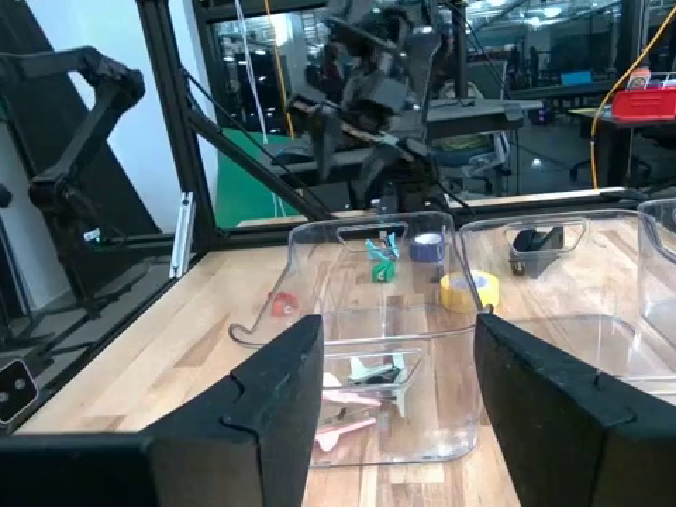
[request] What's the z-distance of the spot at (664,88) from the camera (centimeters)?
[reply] 235.1 cm from the camera.
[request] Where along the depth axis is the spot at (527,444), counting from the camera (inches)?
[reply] Maybe 3.1 in.
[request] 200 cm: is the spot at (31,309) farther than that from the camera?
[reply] yes
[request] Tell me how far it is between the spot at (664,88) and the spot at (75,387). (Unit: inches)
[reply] It comes to 115.4 in.
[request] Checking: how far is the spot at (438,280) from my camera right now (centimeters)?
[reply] It's about 54.2 cm away.
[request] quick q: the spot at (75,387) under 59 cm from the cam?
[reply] yes
